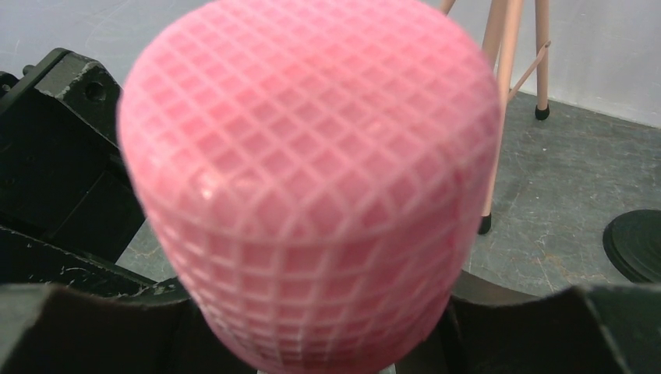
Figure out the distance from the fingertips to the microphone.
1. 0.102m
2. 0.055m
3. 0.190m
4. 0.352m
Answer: 1
